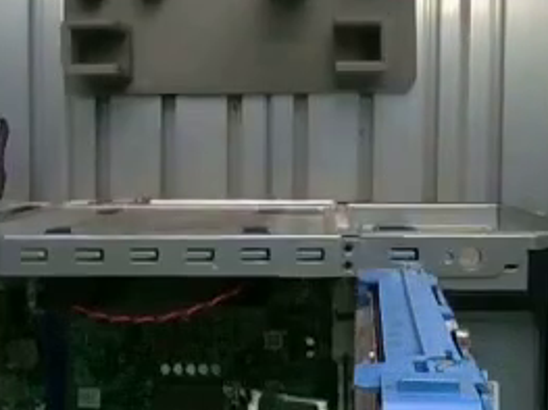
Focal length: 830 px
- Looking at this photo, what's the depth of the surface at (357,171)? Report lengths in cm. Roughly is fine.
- roughly 50 centimeters
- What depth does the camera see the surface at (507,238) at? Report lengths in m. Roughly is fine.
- roughly 0.33 meters
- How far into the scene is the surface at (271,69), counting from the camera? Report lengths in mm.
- roughly 491 millimeters
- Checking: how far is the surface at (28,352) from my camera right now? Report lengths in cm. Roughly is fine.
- roughly 50 centimeters
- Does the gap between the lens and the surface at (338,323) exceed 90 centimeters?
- no
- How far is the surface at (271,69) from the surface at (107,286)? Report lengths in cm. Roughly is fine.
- roughly 16 centimeters
